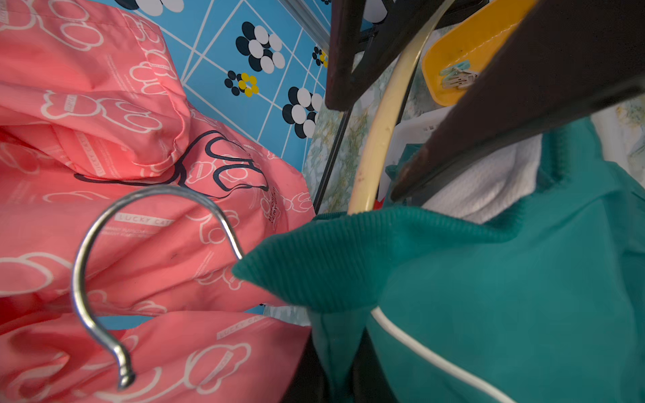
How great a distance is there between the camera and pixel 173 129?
8.79 inches

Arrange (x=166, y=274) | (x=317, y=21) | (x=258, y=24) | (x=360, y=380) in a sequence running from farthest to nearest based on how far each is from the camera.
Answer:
(x=317, y=21)
(x=258, y=24)
(x=166, y=274)
(x=360, y=380)

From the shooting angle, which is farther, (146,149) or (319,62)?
(319,62)

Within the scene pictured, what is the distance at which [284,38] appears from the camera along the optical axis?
2.108 feet

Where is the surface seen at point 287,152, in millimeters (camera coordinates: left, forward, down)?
(105, 691, -141)

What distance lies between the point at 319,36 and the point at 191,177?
681 millimetres

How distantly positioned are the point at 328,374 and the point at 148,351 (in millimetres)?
214

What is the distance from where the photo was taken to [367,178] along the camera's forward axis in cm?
8.0

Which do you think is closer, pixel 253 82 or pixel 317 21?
pixel 253 82

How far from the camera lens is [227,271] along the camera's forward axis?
0.27m

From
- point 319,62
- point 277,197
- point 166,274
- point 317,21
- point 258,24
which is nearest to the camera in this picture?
point 166,274

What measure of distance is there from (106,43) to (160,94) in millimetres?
45

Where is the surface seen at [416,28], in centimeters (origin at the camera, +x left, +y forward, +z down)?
(-3.8, 8.7, -6.6)

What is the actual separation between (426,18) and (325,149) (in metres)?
0.57

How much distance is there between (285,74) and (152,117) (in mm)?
532

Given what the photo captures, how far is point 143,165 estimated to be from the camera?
20.9 centimetres

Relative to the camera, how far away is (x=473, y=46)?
421mm

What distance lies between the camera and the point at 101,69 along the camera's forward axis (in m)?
0.19

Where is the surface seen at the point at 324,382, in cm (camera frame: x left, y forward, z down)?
(-0.1, 6.5, 4.7)

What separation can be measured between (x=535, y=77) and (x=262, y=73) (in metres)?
0.67

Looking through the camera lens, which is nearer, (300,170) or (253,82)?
(253,82)

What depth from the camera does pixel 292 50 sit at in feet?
2.18

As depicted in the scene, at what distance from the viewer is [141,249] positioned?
0.20 m
